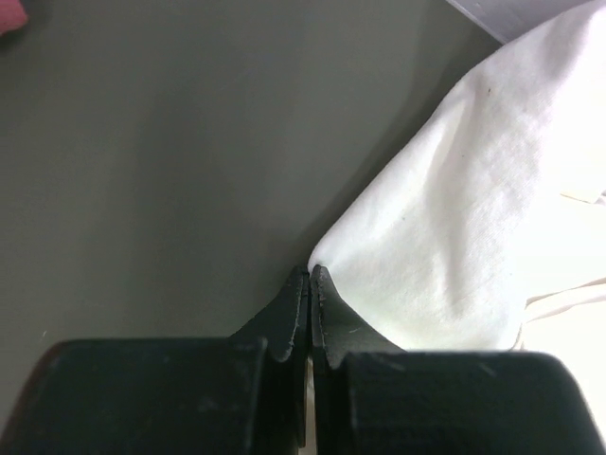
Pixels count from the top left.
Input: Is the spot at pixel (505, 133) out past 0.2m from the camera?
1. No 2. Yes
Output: 1
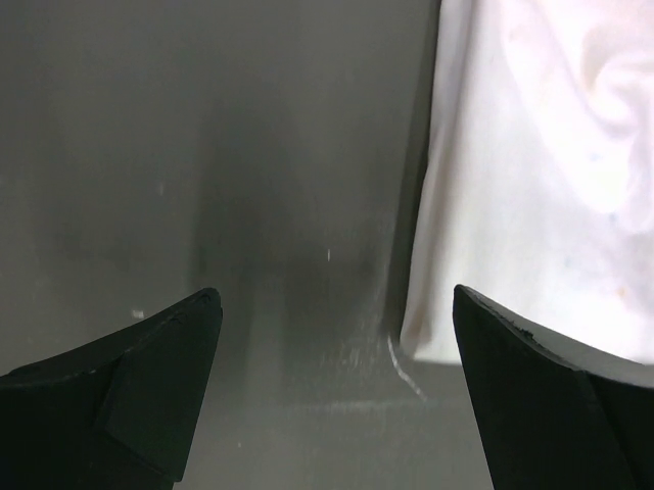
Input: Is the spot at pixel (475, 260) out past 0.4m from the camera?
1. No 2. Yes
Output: 1
